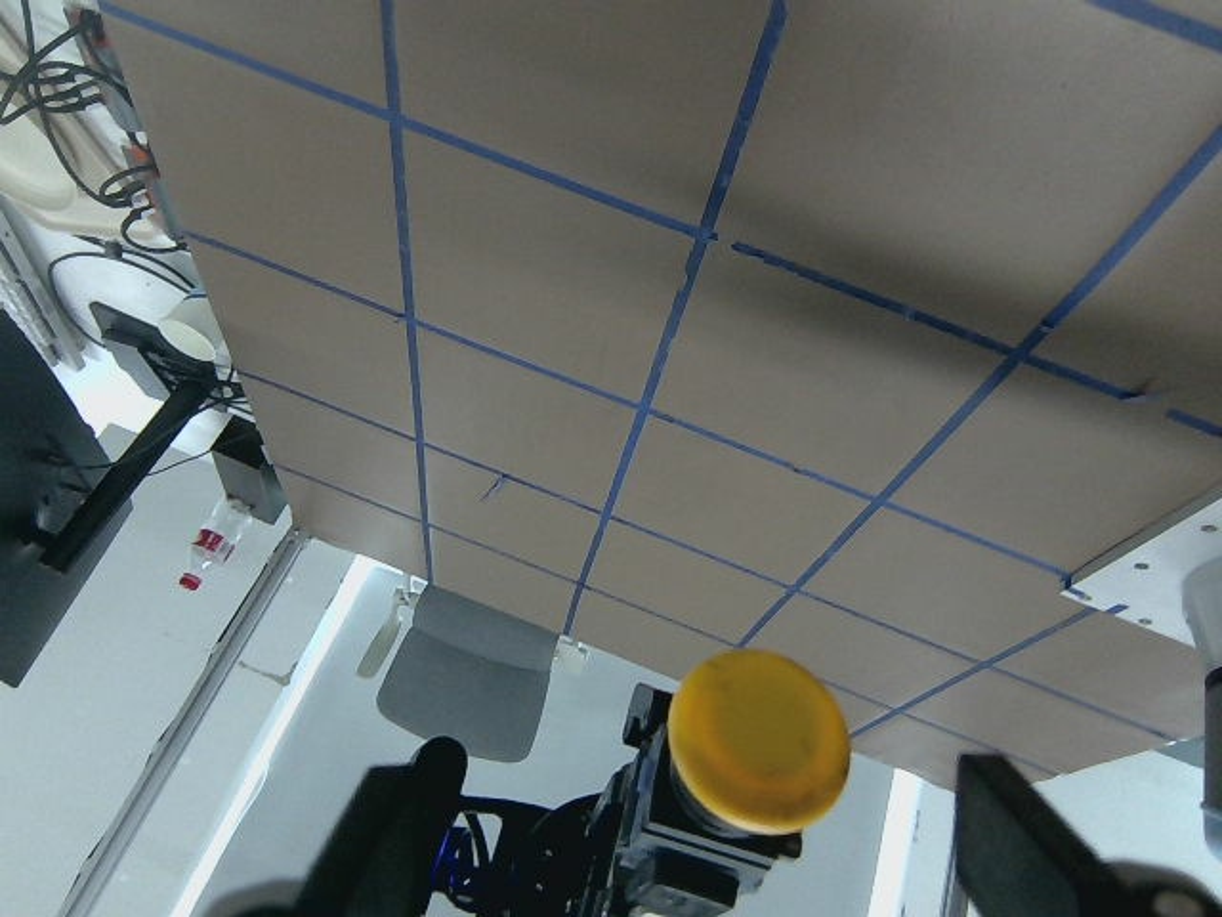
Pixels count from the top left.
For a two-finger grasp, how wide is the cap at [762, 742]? 53 mm
